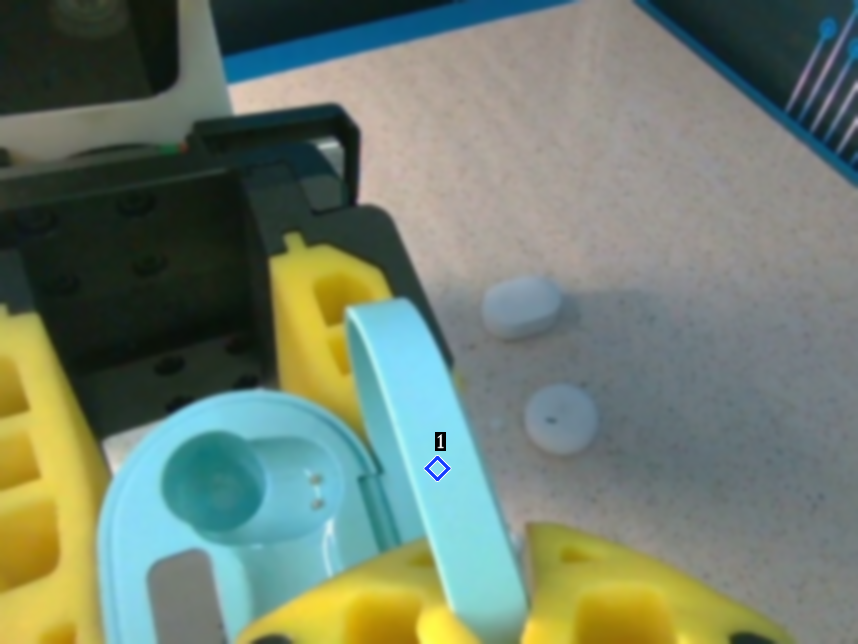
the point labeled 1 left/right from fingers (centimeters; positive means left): 0.8
